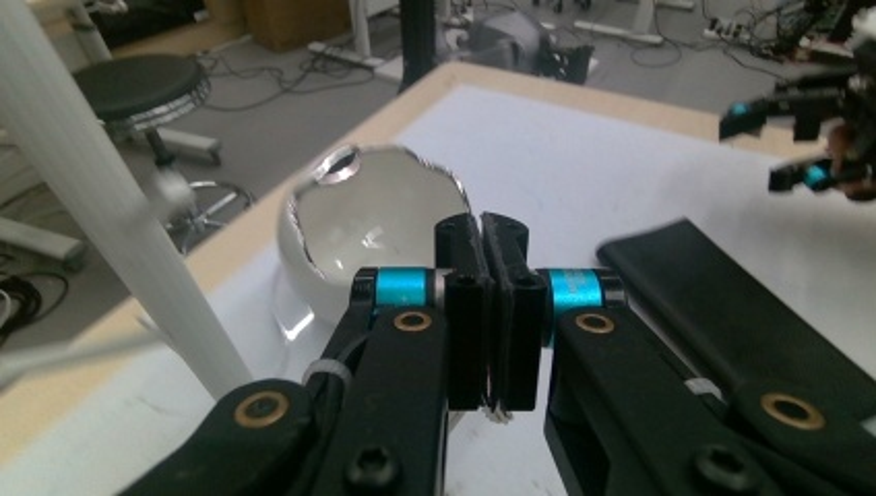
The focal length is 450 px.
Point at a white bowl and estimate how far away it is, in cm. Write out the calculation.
Pixel: (368, 201)
Edges: (284, 267), (447, 170)
Size in pixels = √((447 − 284)² + (267 − 170)²) = 190 px
Physical size ≈ 13.4 cm
Depth = focal length × physical size / size in pixels = 450 × 13.4 / 190 = 31.7 cm
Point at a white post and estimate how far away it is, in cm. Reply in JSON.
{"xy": [46, 116], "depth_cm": 12.2}
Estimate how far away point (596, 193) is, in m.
0.460
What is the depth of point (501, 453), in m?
0.275
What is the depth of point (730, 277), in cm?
35.1
